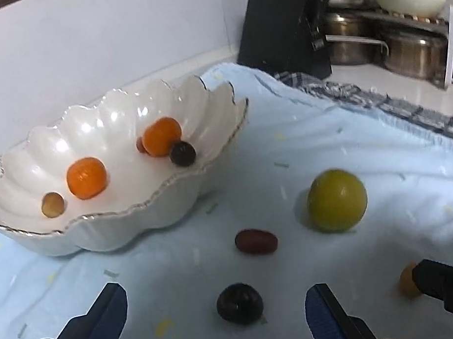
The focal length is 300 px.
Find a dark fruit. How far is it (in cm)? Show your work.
Location: (239, 303)
Edge pixels: (218, 296), (262, 311)
Apparent size = √((262 - 218)² + (311 - 296)²) = 46 px
Real size ≈ 2.8 cm
Distance = focal length × real size / apparent size = 300 × 2.8 / 46 = 18.3 cm
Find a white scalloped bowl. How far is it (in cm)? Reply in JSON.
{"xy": [36, 172], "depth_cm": 32.4}
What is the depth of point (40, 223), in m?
0.269
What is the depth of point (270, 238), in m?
0.220
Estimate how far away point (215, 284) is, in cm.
20.8
